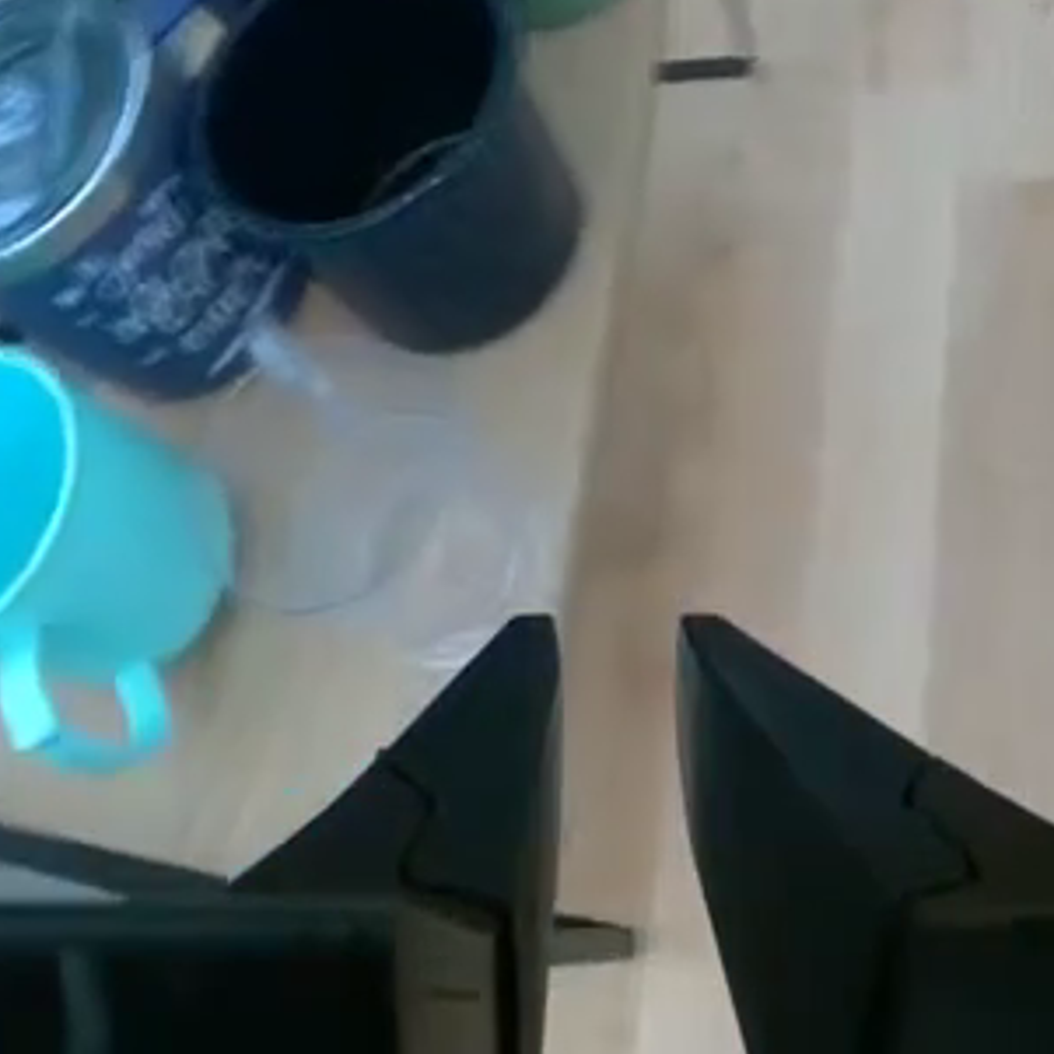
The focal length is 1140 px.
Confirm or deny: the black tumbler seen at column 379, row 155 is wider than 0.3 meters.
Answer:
Nope.
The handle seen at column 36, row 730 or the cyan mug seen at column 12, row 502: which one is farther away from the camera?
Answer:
The cyan mug sits farther back.
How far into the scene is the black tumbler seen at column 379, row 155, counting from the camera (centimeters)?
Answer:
About 37.7 centimeters from the camera.
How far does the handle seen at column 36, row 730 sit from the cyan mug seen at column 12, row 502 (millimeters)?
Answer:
I get 95 millimeters.
